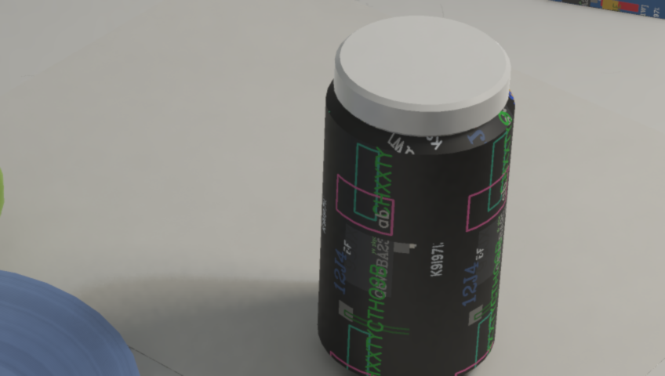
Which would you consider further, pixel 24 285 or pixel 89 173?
pixel 89 173

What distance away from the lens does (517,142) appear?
3.989 feet

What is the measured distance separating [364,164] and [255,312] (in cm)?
12.8

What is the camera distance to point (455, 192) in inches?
39.45

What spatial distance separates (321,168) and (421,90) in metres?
0.209

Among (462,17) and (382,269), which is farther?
(462,17)

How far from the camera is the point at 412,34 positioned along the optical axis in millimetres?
1023

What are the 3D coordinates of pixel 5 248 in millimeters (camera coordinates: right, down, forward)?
(-145, 27, 1134)

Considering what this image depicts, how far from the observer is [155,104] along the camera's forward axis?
4.045 feet

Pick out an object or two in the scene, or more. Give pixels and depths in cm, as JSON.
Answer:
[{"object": "jar", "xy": [414, 197], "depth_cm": 100.1}]

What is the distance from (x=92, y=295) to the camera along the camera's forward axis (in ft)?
3.635

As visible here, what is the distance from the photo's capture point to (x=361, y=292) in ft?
3.398

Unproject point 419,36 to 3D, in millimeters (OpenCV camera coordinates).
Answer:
(35, -61, 1022)

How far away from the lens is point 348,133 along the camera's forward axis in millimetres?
999

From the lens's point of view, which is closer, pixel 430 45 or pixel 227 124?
pixel 430 45

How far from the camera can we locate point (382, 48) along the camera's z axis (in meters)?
1.014

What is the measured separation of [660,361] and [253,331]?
0.570 ft
